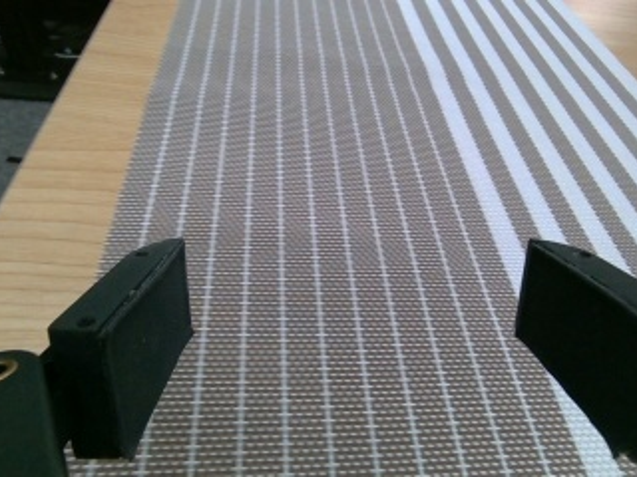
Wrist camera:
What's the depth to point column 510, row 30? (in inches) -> Around 12.1 inches.
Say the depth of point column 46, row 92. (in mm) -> I'd say 1160 millimeters.
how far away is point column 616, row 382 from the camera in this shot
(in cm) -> Around 7.1 centimeters.
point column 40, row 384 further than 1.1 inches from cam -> yes
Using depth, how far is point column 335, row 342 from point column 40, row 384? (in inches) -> The distance is about 3.8 inches.
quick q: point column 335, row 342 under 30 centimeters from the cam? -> yes
